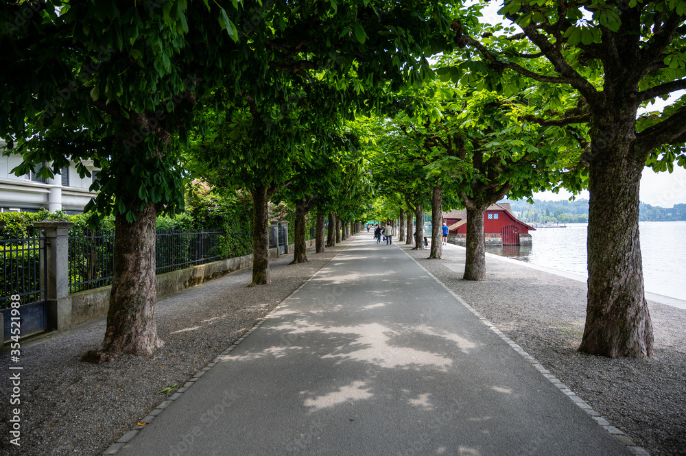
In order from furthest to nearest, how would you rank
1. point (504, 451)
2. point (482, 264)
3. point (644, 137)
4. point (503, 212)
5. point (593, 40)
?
1. point (503, 212)
2. point (482, 264)
3. point (644, 137)
4. point (593, 40)
5. point (504, 451)

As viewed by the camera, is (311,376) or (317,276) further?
(317,276)

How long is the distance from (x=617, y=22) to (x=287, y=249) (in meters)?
24.5

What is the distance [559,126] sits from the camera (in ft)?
23.6

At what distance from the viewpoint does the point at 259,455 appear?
2938mm

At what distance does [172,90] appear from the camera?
484cm

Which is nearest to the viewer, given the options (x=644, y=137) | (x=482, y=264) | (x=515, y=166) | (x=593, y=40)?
(x=593, y=40)

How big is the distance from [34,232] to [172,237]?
3.84 metres

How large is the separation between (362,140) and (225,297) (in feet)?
18.1

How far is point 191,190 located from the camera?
495 inches

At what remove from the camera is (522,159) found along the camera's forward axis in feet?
33.9

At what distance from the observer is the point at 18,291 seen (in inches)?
249

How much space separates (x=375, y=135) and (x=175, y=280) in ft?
25.8

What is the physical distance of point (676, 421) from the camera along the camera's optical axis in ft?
11.3

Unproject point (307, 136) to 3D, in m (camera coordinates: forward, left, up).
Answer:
(8.26, 0.77, 1.99)

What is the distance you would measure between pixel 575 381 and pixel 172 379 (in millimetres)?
4685

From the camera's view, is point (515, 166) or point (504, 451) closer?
point (504, 451)

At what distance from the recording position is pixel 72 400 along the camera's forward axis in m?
3.92

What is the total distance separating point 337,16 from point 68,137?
4.51 metres

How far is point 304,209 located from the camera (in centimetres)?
1983

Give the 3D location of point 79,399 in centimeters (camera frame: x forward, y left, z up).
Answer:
(396, 275, -179)

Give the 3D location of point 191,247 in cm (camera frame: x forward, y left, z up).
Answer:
(1298, 517, -68)
